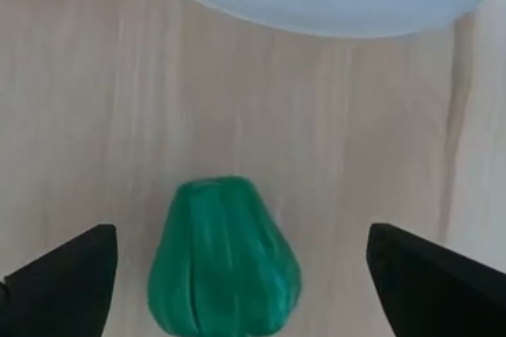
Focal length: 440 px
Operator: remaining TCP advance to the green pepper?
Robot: 0.022 meters from the fingertips.
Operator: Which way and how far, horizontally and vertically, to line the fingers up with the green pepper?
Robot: Translate 0.004 meters left and 0.020 meters down.
